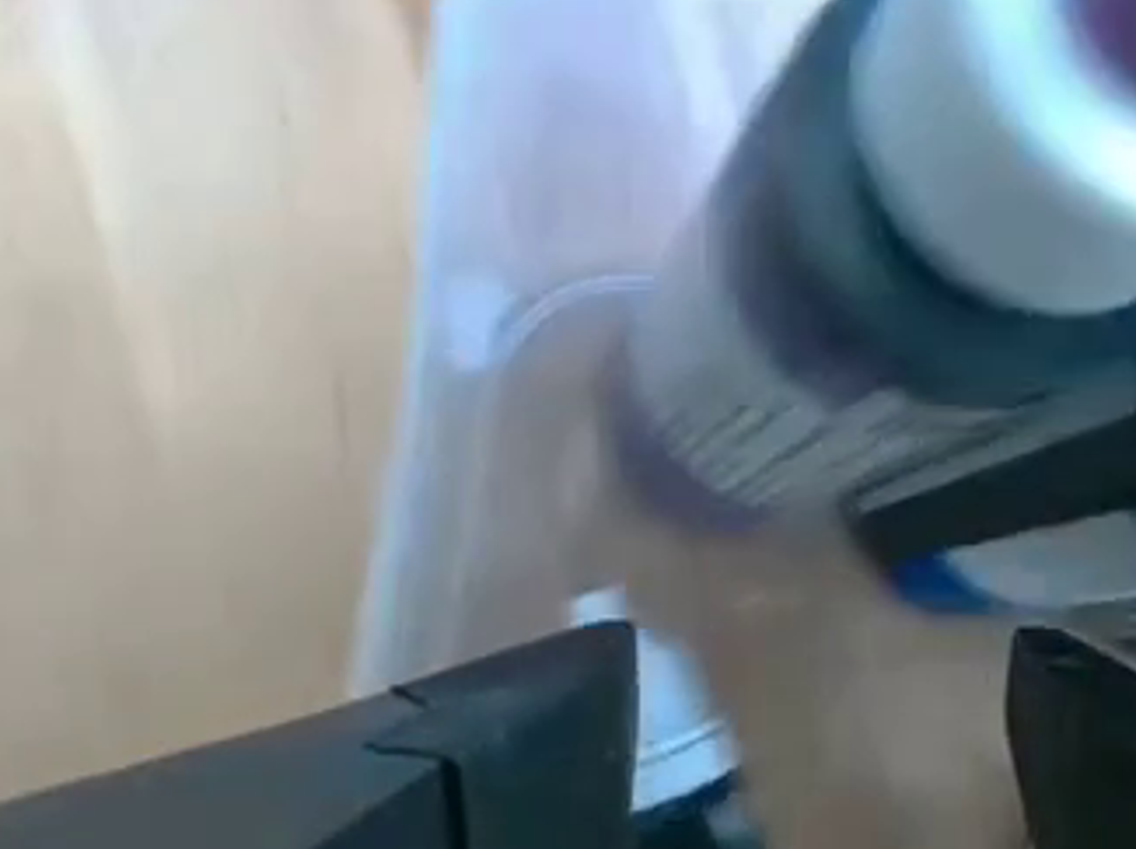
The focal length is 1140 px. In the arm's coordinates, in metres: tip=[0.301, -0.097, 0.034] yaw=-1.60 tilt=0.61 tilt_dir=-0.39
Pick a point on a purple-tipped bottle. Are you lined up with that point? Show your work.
Purple-tipped bottle: pixel (1060, 127)
Going straight down, the gripper lands at: (728, 683)
Gap right in the image: about -0.005 m (measured in the arm's xy plane; from this camera angle, the point appears right of the landing spot)
Gap up in the image: about 0.028 m
Image right, in the arm's axes = (cos(yaw), sin(yaw)) = (cos(-1.60), sin(-1.60)) = (-0.029, -1.000)
Image up, in the arm's axes = (-sin(yaw), cos(yaw)) = (1.000, -0.029)
Move = gap right * image right + gap up * image up = -0.005 * (-0.029, -1.000) + 0.028 * (1.000, -0.029) = (0.028, 0.004) m
Goal = tip + move = (0.301, -0.097) + (0.028, 0.004) = (0.329, -0.093) m
Distance to move = sqrt(0.028^2 + 0.004^2) = 0.028 m
Lined up (within 0.02 m)? 0.028 >= 0.02, so no
